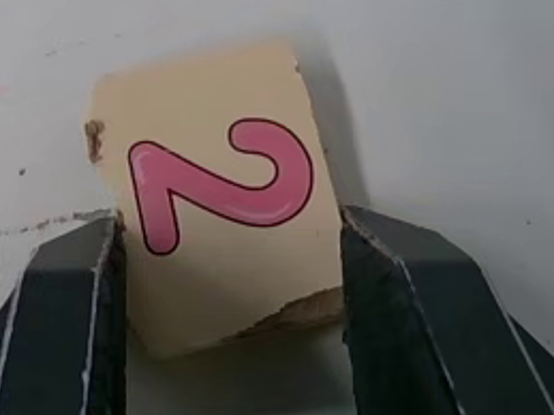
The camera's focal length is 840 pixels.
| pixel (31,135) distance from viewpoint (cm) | 10.9 |
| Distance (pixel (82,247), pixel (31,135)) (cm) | 2.7 |
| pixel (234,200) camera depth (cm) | 10.0 |
